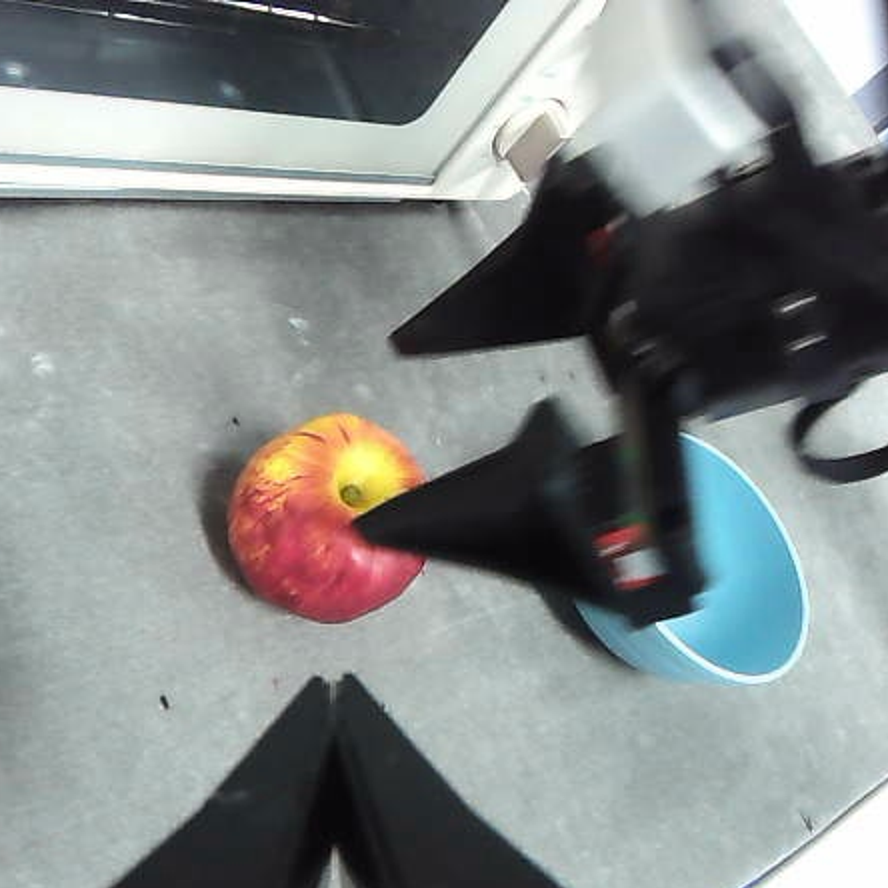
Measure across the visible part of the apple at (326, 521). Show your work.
True size ≈ 7.3 cm
Endpoints: (326, 417), (326, 621)
Size in pixels = 621 - 417 = 204 px
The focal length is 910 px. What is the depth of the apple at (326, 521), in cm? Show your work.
Distance = focal length × true size / size in pixels = 910 × 7.3 / 204 = 32.6 cm
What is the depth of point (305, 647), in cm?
35.4
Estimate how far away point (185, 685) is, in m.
0.324
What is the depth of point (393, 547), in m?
0.280
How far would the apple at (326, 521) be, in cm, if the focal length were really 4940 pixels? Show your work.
Distance = focal length × true size / size in pixels = 4940 × 7.3 / 204 = 176.8 cm
